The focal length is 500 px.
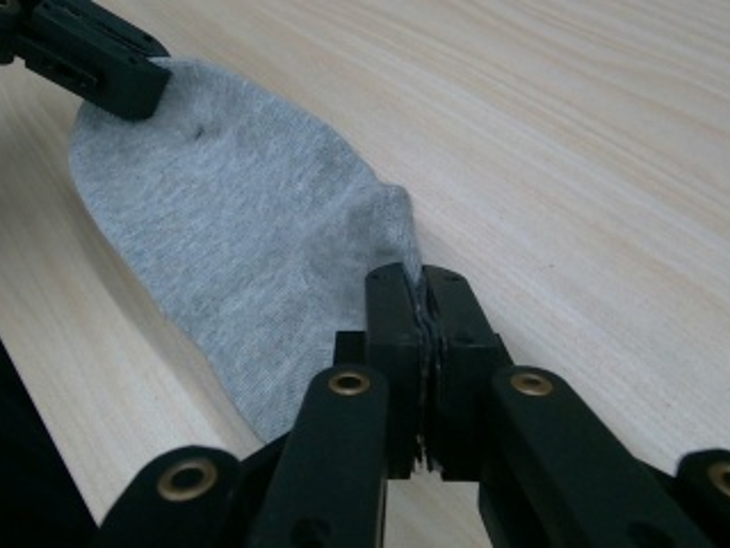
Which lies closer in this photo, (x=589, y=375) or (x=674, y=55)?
(x=589, y=375)

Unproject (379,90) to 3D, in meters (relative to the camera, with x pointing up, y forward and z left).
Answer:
(0.083, 0.224, -0.007)

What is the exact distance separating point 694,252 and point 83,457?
0.21m

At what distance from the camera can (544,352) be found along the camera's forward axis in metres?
0.16

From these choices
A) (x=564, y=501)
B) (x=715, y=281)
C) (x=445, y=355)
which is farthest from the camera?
(x=715, y=281)

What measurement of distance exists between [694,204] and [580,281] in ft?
0.17

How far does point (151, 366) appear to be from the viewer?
17.5 cm

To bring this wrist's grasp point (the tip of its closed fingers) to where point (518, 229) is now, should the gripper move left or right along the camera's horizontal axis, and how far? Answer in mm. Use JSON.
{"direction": "right", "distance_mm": 46}

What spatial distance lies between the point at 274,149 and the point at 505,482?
145 millimetres

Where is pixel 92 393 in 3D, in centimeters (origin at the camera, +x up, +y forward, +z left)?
(-4.2, 17.3, 9.5)

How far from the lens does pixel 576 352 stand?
15.6cm

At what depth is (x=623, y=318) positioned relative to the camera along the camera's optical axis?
0.521 ft

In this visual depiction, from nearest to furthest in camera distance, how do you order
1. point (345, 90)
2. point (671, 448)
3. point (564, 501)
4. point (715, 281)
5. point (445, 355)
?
point (564, 501) → point (445, 355) → point (671, 448) → point (715, 281) → point (345, 90)

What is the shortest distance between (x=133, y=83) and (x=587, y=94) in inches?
6.92

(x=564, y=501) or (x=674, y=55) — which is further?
(x=674, y=55)

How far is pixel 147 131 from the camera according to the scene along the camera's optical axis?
17.3 cm

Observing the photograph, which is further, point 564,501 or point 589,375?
point 589,375

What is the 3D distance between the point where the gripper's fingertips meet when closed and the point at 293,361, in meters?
0.05

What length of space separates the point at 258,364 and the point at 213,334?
0.89 inches

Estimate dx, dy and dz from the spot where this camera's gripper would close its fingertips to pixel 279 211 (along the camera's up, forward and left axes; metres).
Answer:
(0.029, 0.065, 0.040)

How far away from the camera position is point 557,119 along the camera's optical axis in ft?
0.66

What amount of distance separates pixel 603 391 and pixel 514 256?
0.173ft

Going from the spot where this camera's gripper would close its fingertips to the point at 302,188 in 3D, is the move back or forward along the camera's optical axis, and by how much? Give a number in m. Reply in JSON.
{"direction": "forward", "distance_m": 0.064}

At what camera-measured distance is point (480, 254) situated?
177mm

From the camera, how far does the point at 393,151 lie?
0.20m

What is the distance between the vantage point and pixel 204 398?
16.6 cm

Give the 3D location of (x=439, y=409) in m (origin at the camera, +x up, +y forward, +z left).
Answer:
(-0.021, 0.076, -0.011)
